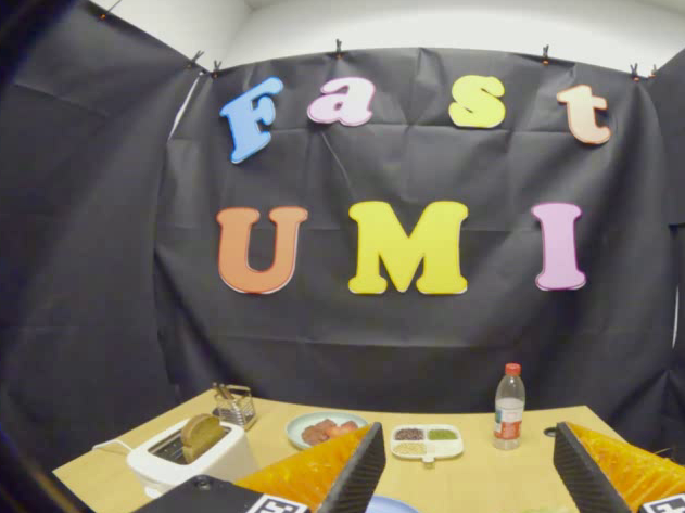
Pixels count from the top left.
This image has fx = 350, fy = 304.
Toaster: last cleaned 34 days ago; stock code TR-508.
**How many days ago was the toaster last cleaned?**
The toaster was last cleaned 34 days ago.

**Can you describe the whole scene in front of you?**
A light wooden table holds a white toaster, a wire holder, a bowl of reddish-brown food, a sectioned dish and a bottle with a red cap. Behind it hangs a black cloth with large colorful letters, and the gripper's black and orange fingers reach in from the bottom of the view.

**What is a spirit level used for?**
A spirit level is used to check whether a surface is perfectly horizontal or vertical.

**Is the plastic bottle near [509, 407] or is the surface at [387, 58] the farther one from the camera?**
The surface at [387, 58], I'd say.

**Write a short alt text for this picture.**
A wooden table with a toaster and other breakfast items stands before a black backdrop decorated with colorful letters.

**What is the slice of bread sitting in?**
The slice of bread is in the white toaster on the left side of the table.

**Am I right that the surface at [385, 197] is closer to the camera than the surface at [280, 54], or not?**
yes

